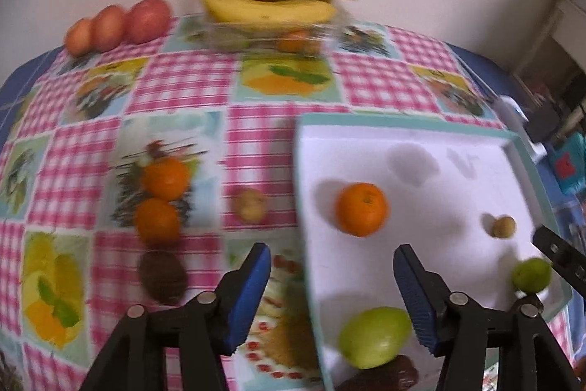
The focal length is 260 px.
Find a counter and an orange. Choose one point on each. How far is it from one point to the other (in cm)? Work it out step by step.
Counter: pixel (258, 86), depth ≈ 25.3 cm
Orange: pixel (362, 208), depth ≈ 17.4 cm
Offset across the image ≈ 15.4 cm
Depth offset = 25.3 − 17.4 = 7.9 cm
Straight-line distance = √(offset across the image² + depth offset²) = √(15.4² + 7.9²) = 17.3 cm
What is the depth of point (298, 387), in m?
0.13
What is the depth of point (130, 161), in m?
0.19
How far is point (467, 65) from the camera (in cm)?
42.1
